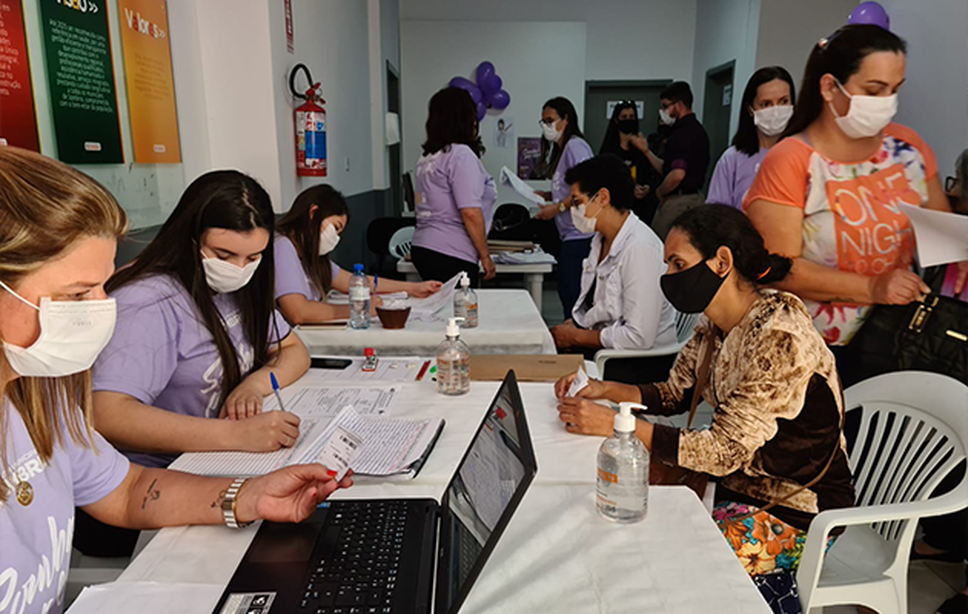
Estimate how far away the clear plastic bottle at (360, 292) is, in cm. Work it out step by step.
Opposite edges: (359, 263), (359, 329)
Actual size ≈ 23.6 cm
Size in pixels = 329 - 263 = 66 px
Focal length ≈ 650 px
Distance from the camera = focal length · actual size / size in pixels = 650 · 23.6 / 66 = 232.4 cm
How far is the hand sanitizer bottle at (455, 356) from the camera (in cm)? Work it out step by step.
Opposite edges: (452, 317), (452, 395)
Actual size ≈ 19.7 cm
Size in pixels = 395 - 317 = 78 px
Distance from the camera = focal length · actual size / size in pixels = 650 · 19.7 / 78 = 164.2 cm
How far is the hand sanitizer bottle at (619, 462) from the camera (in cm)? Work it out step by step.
Opposite edges: (625, 402), (620, 522)
Actual size ≈ 19.3 cm
Size in pixels = √((625 - 620)² + (522 - 402)²) = 120 px
Distance from the camera = focal length · actual size / size in pixels = 650 · 19.3 / 120 = 104.5 cm
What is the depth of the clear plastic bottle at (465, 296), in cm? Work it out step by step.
Opposite edges: (465, 272), (465, 328)
Actual size ≈ 20.2 cm
Size in pixels = 328 - 272 = 56 px
Distance from the camera = focal length · actual size / size in pixels = 650 · 20.2 / 56 = 234.5 cm
